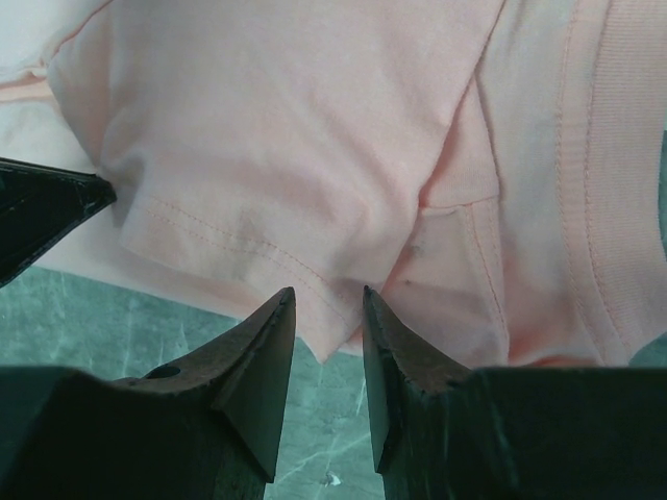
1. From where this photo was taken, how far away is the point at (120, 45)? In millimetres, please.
196mm.
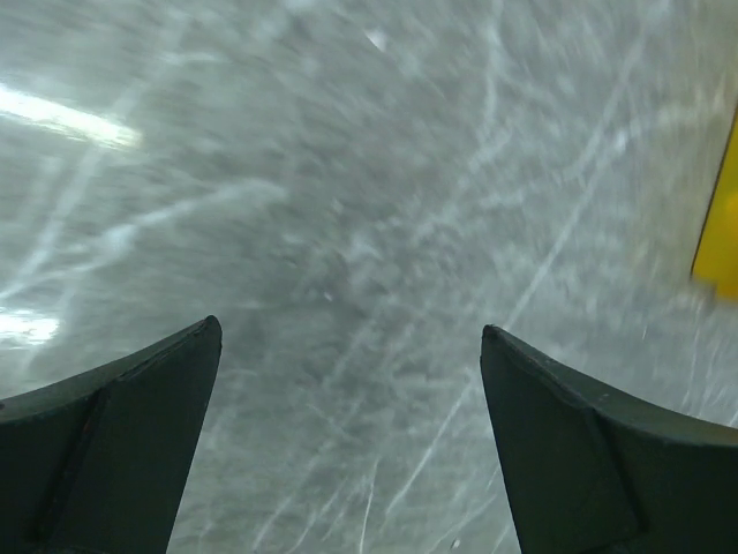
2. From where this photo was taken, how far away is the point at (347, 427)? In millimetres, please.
308mm.
